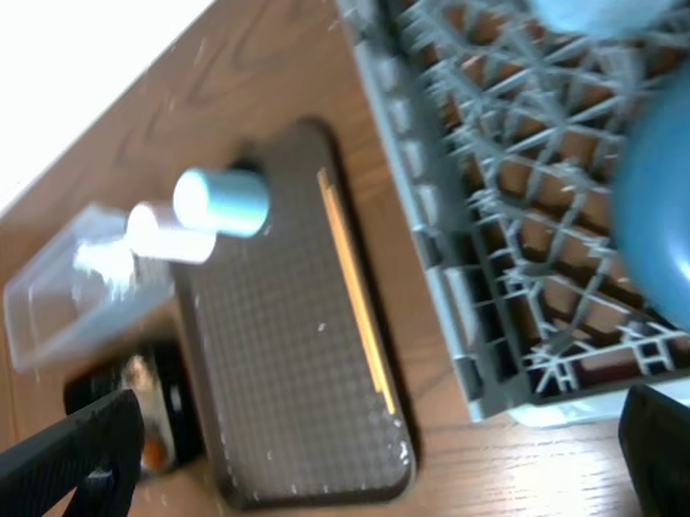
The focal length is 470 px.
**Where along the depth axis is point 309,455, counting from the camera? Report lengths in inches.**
20.6 inches.

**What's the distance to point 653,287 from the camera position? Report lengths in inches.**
10.1 inches.

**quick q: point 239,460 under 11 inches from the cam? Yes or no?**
No.

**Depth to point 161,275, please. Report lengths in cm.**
64.9 centimeters.

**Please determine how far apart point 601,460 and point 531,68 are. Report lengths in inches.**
12.3 inches.

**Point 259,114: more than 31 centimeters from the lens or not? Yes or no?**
Yes.

